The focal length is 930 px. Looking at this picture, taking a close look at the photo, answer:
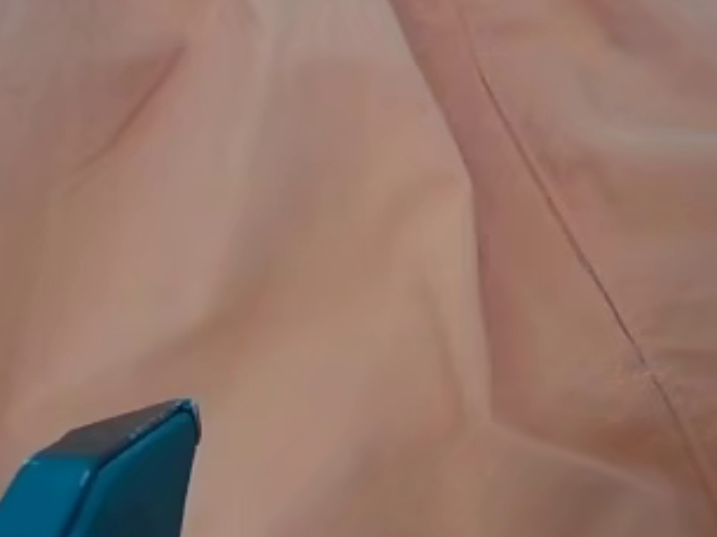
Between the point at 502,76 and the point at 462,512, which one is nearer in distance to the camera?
the point at 462,512

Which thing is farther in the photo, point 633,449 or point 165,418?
point 633,449

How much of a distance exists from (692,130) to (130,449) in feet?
0.438

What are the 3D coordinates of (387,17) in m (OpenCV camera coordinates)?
(0.007, -0.052, 0.202)

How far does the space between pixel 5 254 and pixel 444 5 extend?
10.7 cm

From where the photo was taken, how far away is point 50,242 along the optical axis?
182 millimetres

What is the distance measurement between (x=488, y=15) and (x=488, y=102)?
0.027m

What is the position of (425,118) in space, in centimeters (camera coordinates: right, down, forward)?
(1.3, -2.9, 18.6)

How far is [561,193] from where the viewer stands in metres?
0.175

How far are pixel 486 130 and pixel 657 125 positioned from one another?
33 mm

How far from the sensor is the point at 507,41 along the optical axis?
0.204 metres

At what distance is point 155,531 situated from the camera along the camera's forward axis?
0.089 m

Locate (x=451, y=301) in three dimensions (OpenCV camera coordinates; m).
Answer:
(0.016, 0.006, 0.162)

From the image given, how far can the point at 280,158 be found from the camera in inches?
7.23

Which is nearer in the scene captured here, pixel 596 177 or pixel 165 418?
pixel 165 418

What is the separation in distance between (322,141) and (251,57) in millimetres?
30

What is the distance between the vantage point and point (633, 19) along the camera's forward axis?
0.655 feet

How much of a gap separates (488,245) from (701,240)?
1.49 inches

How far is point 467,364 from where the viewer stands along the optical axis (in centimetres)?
15.4

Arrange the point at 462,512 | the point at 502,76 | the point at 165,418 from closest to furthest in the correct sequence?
the point at 165,418, the point at 462,512, the point at 502,76

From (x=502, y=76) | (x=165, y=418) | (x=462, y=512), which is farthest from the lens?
(x=502, y=76)

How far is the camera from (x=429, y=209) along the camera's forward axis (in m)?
0.174

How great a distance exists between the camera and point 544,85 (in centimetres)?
19.3
